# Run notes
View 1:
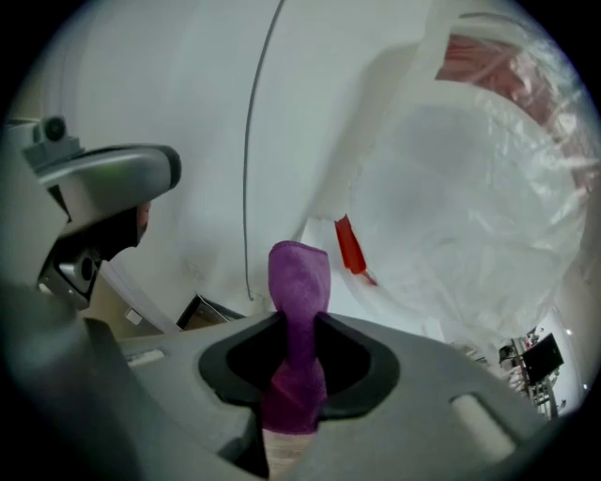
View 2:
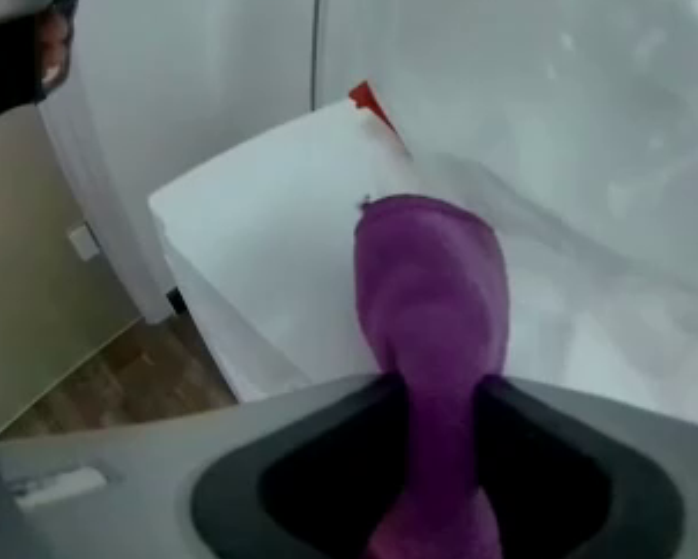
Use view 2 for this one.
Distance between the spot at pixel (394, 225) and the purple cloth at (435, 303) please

approx. 0.031 m

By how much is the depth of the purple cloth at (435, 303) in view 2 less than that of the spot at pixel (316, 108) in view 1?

0.077 m

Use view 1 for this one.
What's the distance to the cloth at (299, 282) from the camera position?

approx. 0.109 m

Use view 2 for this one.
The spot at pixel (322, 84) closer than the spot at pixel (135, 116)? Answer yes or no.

yes

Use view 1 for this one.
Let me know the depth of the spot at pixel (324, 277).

approx. 0.119 m

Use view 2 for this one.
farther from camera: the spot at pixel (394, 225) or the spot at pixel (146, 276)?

the spot at pixel (146, 276)

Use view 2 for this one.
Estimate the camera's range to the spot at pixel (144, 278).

approx. 0.860 m

